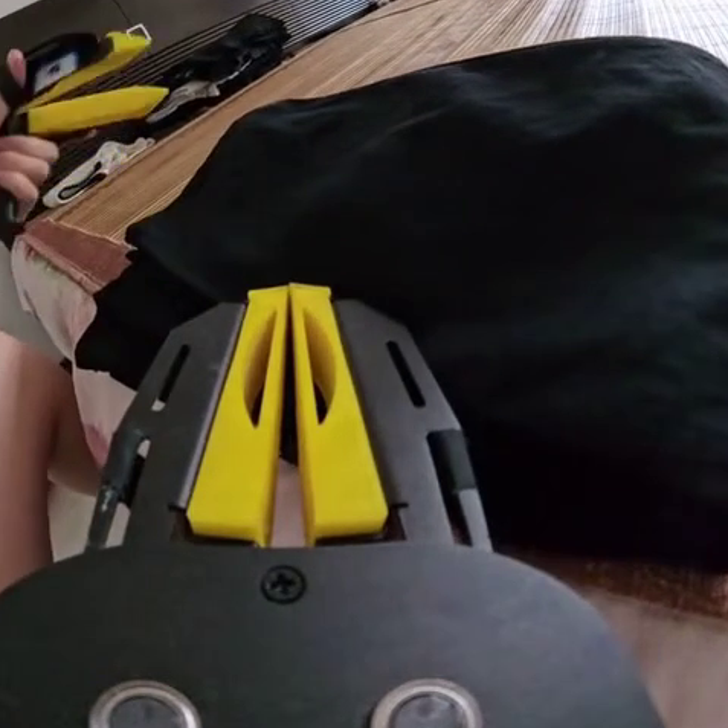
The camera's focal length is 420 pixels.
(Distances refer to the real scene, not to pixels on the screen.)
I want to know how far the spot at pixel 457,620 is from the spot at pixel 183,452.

~5.0 centimetres

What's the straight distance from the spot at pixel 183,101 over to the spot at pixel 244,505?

~141.0 centimetres

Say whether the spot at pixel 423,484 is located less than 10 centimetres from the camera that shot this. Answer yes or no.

yes

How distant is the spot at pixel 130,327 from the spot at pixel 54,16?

~169.6 centimetres

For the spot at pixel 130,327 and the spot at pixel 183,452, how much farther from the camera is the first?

~22.5 centimetres

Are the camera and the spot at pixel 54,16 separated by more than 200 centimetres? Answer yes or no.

no

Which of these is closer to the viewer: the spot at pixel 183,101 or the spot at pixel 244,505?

the spot at pixel 244,505

